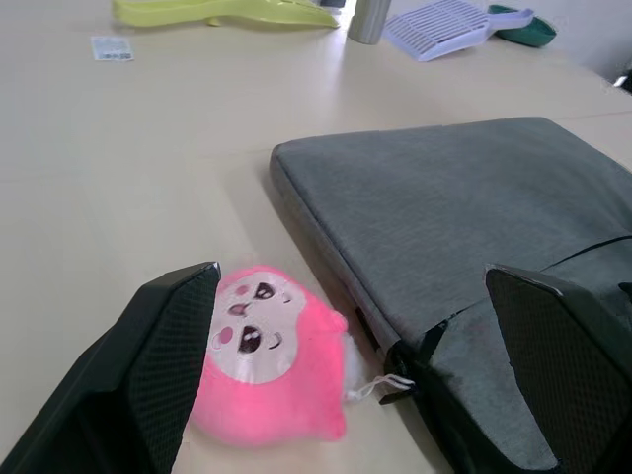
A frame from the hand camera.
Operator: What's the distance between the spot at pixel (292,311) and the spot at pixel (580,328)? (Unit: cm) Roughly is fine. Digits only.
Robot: 14
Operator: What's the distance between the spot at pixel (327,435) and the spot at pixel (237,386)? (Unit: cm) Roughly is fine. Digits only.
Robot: 4
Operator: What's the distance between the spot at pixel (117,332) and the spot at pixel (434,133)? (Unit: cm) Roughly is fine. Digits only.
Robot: 35
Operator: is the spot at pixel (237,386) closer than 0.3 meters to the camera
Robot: Yep.
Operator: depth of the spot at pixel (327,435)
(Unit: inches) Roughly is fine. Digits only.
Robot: 6
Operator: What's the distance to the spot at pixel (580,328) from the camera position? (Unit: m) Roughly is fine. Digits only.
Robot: 0.07
